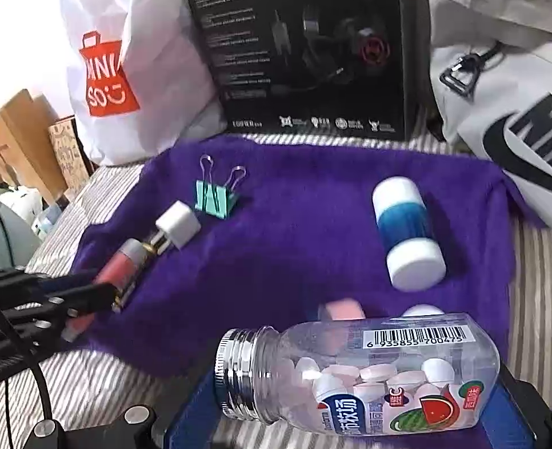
The point at x=503, y=405 lies at roughly 69 mm from the camera.
Between the point at x=480, y=442 and the point at x=91, y=109, the object deeper in the scene is the point at x=91, y=109.
Of the pair the point at x=92, y=33 and the point at x=266, y=365, the one farther out is the point at x=92, y=33.
From the point at x=92, y=33 to the point at x=503, y=405 it is 428 mm.
In the real scene, the point at x=480, y=442 and the point at x=259, y=3 are separated by 363 mm, point to point.
Comparing the point at x=97, y=198 with the point at x=259, y=3, the nearer to the camera is the point at x=259, y=3.
